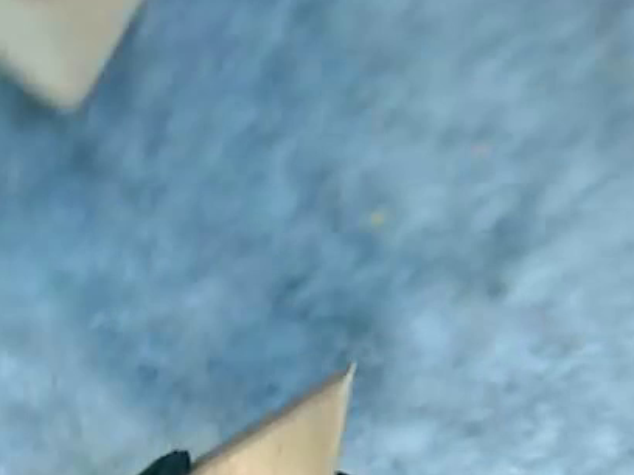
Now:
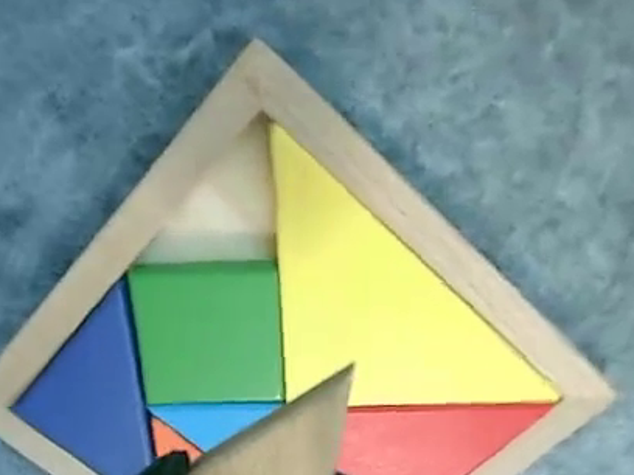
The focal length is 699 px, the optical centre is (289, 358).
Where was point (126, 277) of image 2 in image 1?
out of view
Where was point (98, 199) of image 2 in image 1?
out of view
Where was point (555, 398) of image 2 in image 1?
out of view
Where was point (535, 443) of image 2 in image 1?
out of view
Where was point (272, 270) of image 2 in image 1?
out of view
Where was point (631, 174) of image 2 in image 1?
out of view
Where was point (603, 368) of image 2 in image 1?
out of view
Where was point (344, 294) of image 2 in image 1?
out of view
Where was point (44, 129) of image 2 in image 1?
out of view
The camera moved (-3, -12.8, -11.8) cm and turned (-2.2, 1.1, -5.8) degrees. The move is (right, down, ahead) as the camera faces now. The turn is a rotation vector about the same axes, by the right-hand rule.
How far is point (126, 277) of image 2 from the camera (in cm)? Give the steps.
In image 1: out of view, so can't triangulate
Depth by eye ~ 16.6 cm
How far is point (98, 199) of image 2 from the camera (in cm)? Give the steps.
In image 1: out of view, so can't triangulate
Depth by eye ~ 16.6 cm
